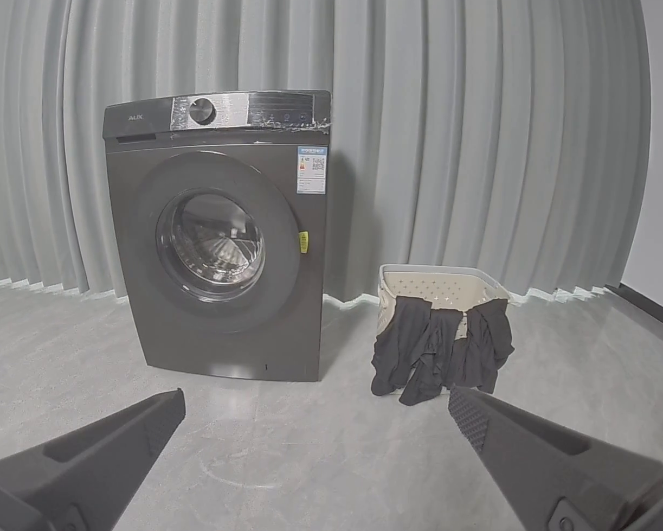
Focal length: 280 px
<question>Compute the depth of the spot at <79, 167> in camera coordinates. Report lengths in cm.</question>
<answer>100.2</answer>
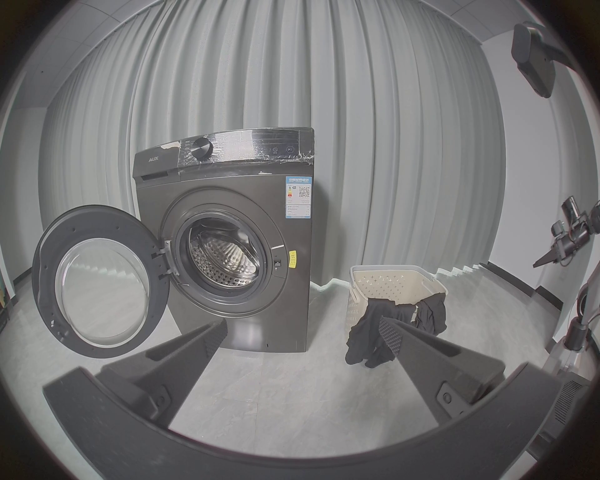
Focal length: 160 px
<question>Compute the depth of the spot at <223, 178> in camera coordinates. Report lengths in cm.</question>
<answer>39.3</answer>
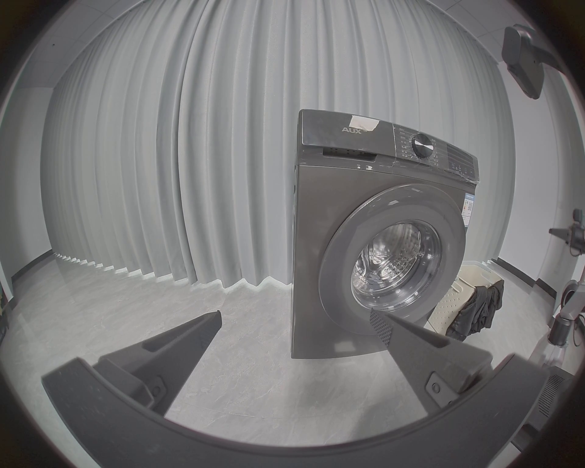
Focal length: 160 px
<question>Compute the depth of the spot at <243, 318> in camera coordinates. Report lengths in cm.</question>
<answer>76.6</answer>
